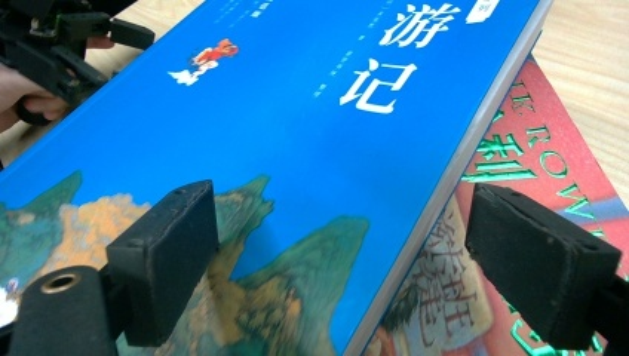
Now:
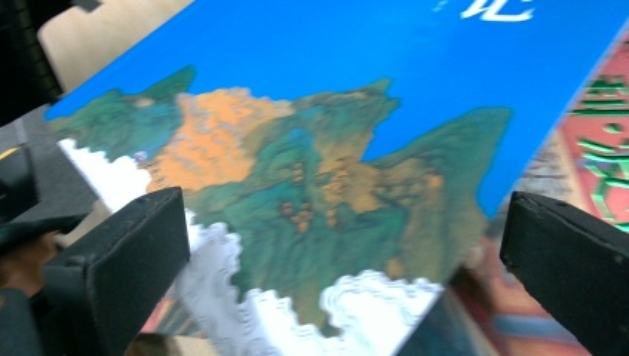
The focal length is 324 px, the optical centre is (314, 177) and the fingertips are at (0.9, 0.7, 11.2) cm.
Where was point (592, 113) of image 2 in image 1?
[490, 177]
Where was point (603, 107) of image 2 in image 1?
[500, 169]
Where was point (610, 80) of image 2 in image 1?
[504, 139]
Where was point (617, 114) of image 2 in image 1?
[514, 177]
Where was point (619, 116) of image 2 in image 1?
[515, 179]
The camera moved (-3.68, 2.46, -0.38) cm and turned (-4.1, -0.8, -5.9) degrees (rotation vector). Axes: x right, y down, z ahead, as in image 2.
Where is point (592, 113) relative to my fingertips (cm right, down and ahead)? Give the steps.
In image 1: (490, 177)
Lens distortion: small
Without the rotation = (490, 177) rotated by (4.1, 0.8, 5.9) degrees = (496, 172)
Shift in x = 496 − 592 = -96 px
Pixels from centre = 496 − 314 = 182 px
Depth = (focal length × move right − pixels from centre × move ahead) / shift = (324 × (-3.68) − 182 × (-0.38)) / (-96) = (-1192.32 − (-69.16)) / (-96) = -1123.16 / (-96) = 11.7 cm
Right of the camera ≈ 10.2 cm
Down from the camera ≈ -2.3 cm
From the fingertips = (right, down, depth) − fingertips = (10.2, -2.3, 11.7) − (0.9, 0.7, 11.2) = (9.3, -3.0, 0.5) cm
Is that point where the fingertips would close? no
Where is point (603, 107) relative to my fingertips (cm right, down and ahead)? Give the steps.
In image 1: (500, 169)
Lens distortion: small
Without the rotation = (500, 169) rotated by (4.1, 0.8, 5.9) degrees = (508, 165)
Shift in x = 508 − 603 = -95 px
Pixels from centre = 508 − 314 = 194 px
Depth = (focal length × move right − pixels from centre × move ahead) / shift = (324 × (-3.68) − 194 × (-0.38)) / (-95) = (-1192.32 − (-73.72)) / (-95) = -1118.6 / (-95) = 11.8 cm
Right of the camera = (x − centre x) × depth / focal length = (603 − 314) × 11.8 / 324 = 10.5 cm
Down from the camera = (y − centre y) × depth / focal length = (107 − 177) × 11.8 / 324 = -2.5 cm
From the fingertips = (right, down, depth) − fingertips = (10.5, -2.5, 11.8) − (0.9, 0.7, 11.2) = (9.6, -3.2, 0.6) cm
Is that point where the fingertips would close? no
